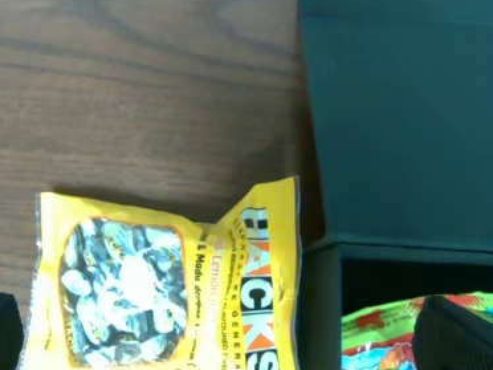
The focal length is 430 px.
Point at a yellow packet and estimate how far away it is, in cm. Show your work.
Location: (164, 291)
Edge pixels: (32, 290), (297, 290)
Span in pixels = 297 - 32 = 265 px
Physical span ≈ 14.9 cm
Depth = focal length × physical span / span in pixels = 430 × 14.9 / 265 = 24.2 cm
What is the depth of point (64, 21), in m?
0.31
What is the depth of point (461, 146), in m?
0.22
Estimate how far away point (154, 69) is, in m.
0.30
